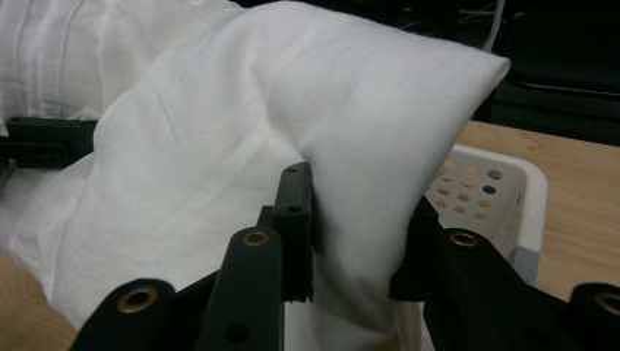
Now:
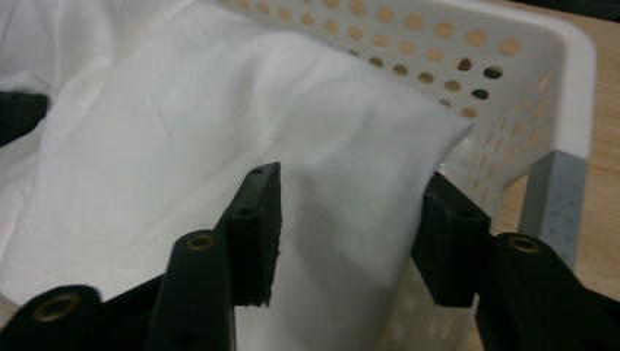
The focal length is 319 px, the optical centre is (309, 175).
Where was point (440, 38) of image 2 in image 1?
[449, 166]
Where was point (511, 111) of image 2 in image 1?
[507, 216]
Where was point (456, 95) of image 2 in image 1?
[468, 204]
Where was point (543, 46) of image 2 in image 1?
[516, 174]
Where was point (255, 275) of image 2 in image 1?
on the gripper
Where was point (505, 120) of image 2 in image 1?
[504, 222]
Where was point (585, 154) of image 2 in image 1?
[538, 249]
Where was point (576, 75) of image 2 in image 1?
[534, 196]
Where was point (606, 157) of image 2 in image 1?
[605, 253]
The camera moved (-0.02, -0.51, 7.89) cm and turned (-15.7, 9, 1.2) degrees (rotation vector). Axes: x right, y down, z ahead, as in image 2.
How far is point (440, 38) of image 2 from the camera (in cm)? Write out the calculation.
Same point in image 1: (449, 166)
Lens distortion: small
With the camera's turn undone = (449, 166) rotated by (15.7, -9, -1.2) degrees = (396, 76)
Parallax in x = 396 - 440 = -44 px
Pixels from centre = 396 - 309 = 87 px
Depth = (focal length * move right - pixels from centre * move ahead) / parallax = (319 * (-0.02) - 87 * 7.89) / (-44) = (-6.38 - 686.43) / (-44) = -692.81 / (-44) = 15.7 cm
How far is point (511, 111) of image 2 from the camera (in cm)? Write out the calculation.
Same point in image 1: (507, 216)
Lens distortion: small
With the camera's turn undone = (507, 216) rotated by (15.7, -9, -1.2) degrees = (444, 125)
Parallax in x = 444 - 511 = -67 px
Pixels from centre = 444 - 309 = 135 px
Depth = (focal length * move right - pixels from centre * move ahead) / parallax = (319 * (-0.02) - 135 * 7.89) / (-67) = (-6.38 - 1065.15) / (-67) = -1071.53 / (-67) = 16.0 cm
